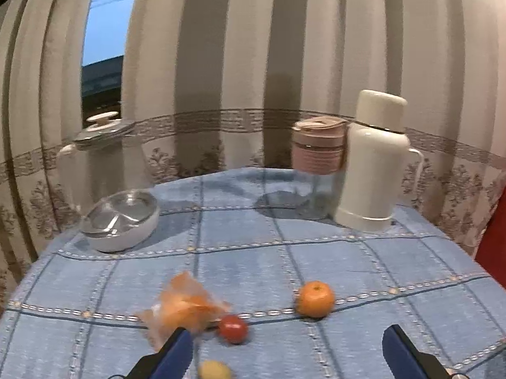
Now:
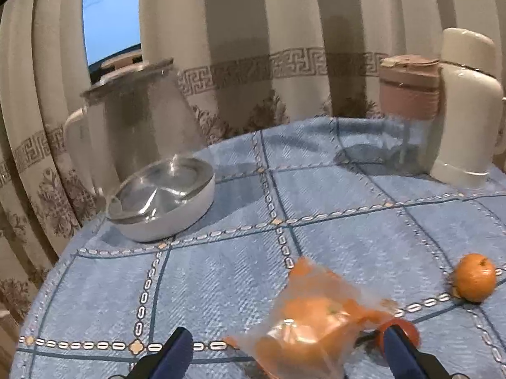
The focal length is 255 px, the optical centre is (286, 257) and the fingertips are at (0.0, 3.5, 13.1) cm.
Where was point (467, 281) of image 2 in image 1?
[301, 300]
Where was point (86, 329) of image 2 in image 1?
[57, 301]
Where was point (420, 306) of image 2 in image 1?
[265, 314]
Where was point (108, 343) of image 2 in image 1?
[70, 310]
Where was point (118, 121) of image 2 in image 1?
[96, 165]
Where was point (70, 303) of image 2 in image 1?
[48, 285]
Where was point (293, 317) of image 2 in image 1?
[163, 301]
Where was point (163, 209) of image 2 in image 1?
[121, 230]
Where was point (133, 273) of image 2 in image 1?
[93, 271]
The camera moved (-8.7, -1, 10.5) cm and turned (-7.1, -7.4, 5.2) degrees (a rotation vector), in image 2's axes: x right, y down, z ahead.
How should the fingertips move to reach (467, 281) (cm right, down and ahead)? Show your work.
Same point in image 1: (301, 300)
Lens distortion: too large to triangulate
Depth ≈ 16.1 cm
Right of the camera ≈ 14.0 cm
Down from the camera ≈ 1.8 cm
From the fingertips = (right, down, depth) - fingertips = (14.0, 1.8, 16.1) - (0.0, 3.5, 13.1) = (14.0, -1.7, 3.0) cm
Between the fingers? no
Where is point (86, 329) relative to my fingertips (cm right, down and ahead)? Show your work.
Same point in image 1: (57, 301)
Lens distortion: too large to triangulate
Depth ≈ 15.9 cm
Right of the camera ≈ -16.8 cm
Down from the camera ≈ 6.0 cm
From the fingertips = (right, down, depth) - fingertips = (-16.8, 6.0, 15.9) - (0.0, 3.5, 13.1) = (-16.8, 2.5, 2.8) cm
Between the fingers? no
